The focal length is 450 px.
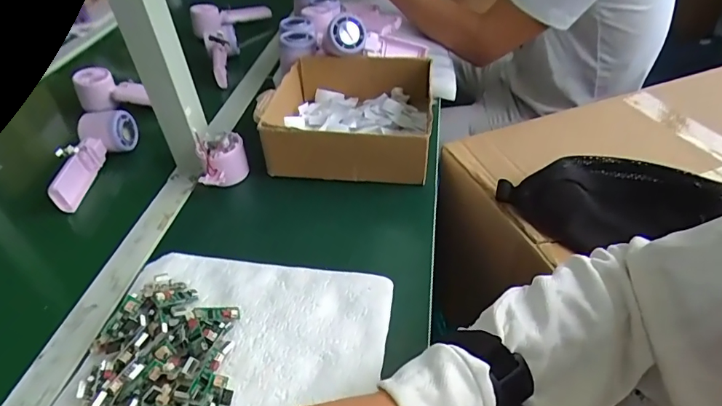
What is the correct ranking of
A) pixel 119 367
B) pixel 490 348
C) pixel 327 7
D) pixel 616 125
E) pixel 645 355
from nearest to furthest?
pixel 490 348
pixel 645 355
pixel 119 367
pixel 616 125
pixel 327 7

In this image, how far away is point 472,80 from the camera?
106.2 centimetres

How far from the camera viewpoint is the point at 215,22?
880mm

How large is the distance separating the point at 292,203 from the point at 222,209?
3.27 inches

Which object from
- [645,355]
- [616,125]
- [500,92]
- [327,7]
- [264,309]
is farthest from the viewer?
[500,92]

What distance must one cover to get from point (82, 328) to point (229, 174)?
21.8 centimetres

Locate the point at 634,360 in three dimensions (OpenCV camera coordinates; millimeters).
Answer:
(201, 116, 333)

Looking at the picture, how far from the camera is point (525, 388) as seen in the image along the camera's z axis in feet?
0.961

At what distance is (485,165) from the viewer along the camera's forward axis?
55.7cm

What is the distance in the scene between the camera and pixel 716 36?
201.1 centimetres

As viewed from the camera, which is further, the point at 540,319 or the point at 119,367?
the point at 119,367

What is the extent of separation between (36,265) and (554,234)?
842mm

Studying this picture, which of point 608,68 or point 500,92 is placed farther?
point 500,92

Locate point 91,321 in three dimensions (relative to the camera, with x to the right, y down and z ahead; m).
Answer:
(-0.248, 0.109, 0.415)

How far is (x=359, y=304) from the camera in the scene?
409 mm

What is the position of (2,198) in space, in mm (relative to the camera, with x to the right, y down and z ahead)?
(-602, -8, 760)

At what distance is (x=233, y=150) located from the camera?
0.537m

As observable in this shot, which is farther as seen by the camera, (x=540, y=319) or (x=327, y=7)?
(x=327, y=7)

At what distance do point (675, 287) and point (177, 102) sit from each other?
505 millimetres

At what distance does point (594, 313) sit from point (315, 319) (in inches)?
8.74

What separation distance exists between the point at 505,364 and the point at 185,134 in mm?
443

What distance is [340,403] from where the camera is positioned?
26.8cm

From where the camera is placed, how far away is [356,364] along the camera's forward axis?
14.41 inches
